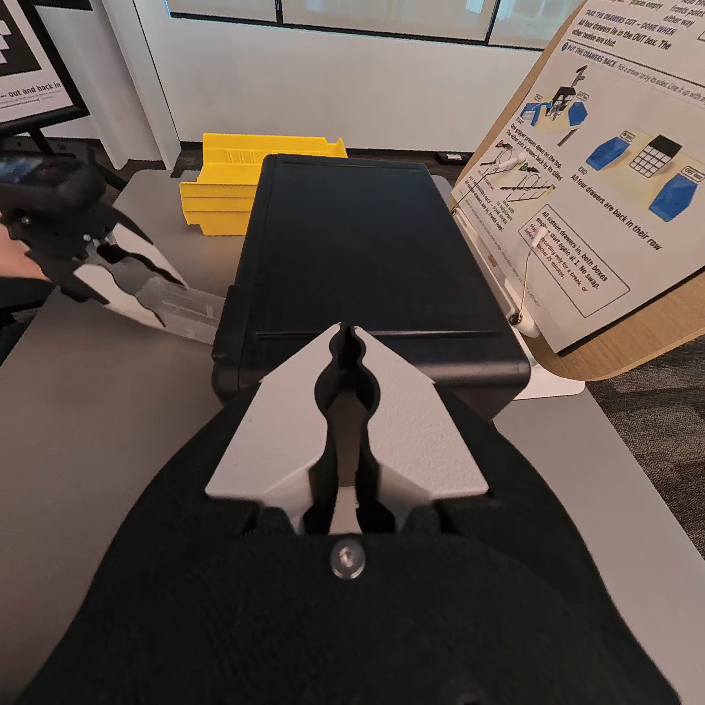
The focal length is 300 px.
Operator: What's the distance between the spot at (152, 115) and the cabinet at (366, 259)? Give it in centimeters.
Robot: approx 277.0 cm
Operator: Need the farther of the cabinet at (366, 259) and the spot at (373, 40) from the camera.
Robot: The spot at (373, 40) sits farther back.
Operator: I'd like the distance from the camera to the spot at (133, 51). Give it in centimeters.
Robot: I'd say 184.9 cm.
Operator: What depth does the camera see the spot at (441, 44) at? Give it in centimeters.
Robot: 219.8 cm or so.
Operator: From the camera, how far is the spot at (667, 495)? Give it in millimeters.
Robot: Looks like 1040 mm.
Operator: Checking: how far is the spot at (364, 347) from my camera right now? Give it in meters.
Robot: That's 0.114 m.
